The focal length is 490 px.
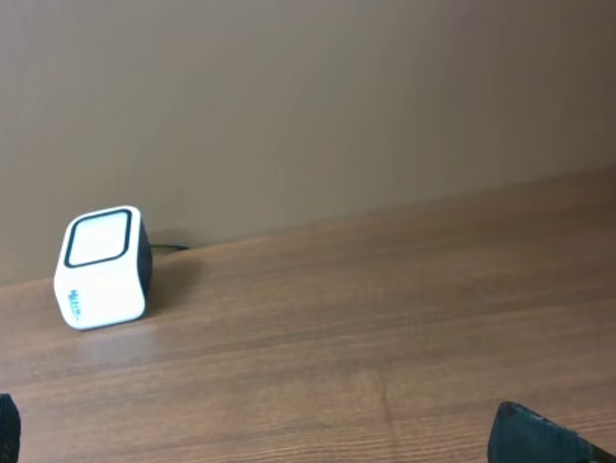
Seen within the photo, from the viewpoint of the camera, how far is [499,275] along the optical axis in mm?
469

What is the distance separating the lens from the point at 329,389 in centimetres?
36.3

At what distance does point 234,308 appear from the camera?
48.6cm

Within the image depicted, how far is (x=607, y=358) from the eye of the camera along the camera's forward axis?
1.164 feet

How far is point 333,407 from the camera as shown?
1.137 feet

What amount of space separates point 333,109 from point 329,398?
347 mm

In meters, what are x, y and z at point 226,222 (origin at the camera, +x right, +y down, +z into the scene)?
(-0.106, -0.011, 0.625)

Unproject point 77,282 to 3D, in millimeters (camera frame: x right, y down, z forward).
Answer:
(-233, 52, 470)

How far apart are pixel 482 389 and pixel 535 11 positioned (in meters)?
0.426

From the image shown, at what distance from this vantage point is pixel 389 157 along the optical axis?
0.612 metres

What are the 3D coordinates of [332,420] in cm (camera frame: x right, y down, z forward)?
(1.6, 13.0, 33.6)

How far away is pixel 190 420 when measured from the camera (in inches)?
13.91

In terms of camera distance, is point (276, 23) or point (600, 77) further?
point (600, 77)

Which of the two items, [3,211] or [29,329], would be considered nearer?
[29,329]

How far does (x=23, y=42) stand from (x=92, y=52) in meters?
0.076

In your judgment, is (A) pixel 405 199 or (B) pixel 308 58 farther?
(A) pixel 405 199

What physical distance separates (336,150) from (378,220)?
3.98 inches

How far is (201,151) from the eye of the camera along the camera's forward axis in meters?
0.584

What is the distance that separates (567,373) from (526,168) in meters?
0.351

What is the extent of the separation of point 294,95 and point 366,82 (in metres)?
0.083

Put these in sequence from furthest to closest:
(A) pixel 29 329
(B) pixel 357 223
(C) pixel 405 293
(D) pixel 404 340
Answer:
(B) pixel 357 223 → (A) pixel 29 329 → (C) pixel 405 293 → (D) pixel 404 340

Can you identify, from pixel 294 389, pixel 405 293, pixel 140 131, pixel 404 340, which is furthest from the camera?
pixel 140 131

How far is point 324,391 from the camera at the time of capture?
36.2 cm
